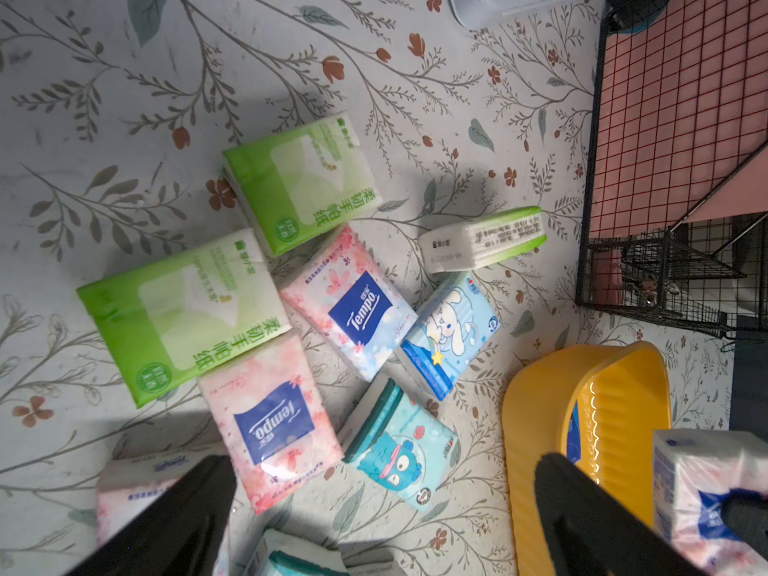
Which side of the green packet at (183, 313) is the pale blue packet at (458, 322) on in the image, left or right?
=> right
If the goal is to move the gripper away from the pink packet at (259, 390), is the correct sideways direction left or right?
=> right
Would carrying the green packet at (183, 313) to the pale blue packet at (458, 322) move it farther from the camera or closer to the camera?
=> farther
